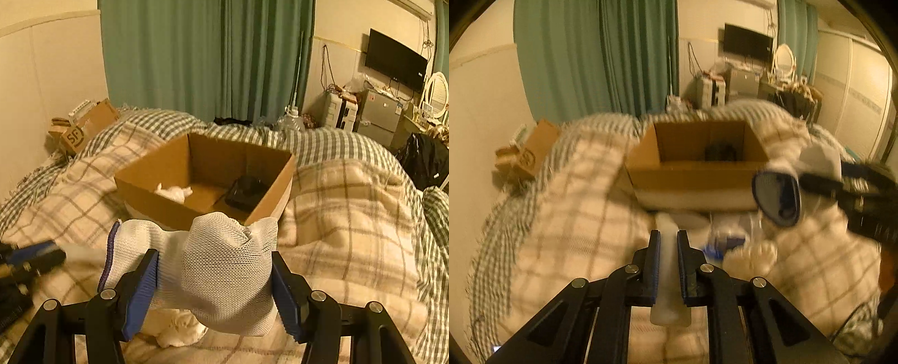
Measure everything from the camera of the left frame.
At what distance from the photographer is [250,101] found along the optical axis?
7.463ft

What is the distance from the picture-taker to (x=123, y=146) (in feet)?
1.450

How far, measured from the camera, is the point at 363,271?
7.70 inches

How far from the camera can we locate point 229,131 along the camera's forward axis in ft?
1.887

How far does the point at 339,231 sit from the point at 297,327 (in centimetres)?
22.5

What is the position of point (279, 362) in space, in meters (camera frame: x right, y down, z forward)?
(0.047, 0.140, 0.115)

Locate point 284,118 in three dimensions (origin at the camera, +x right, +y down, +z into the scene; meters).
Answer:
(0.485, -0.521, 1.611)

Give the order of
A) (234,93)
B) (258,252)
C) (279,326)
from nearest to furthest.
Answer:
(258,252)
(279,326)
(234,93)

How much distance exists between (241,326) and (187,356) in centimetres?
10.5

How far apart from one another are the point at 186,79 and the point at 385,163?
1560 mm

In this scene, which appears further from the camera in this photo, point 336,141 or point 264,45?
point 264,45

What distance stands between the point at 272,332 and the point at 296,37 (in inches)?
92.76

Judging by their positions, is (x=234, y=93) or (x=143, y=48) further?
(x=234, y=93)

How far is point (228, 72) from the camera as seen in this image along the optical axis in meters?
2.089

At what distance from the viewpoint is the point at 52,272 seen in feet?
0.603

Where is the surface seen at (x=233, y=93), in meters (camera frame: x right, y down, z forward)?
(0.117, -1.024, 2.260)

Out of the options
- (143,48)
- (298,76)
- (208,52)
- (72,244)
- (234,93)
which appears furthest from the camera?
(234,93)

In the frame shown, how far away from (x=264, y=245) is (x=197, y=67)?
6.092 ft

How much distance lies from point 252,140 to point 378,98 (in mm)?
1664

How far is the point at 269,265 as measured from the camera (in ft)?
0.319

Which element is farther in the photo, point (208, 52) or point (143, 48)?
point (208, 52)

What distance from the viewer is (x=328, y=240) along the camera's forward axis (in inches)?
9.75

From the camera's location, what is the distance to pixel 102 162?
37.9cm
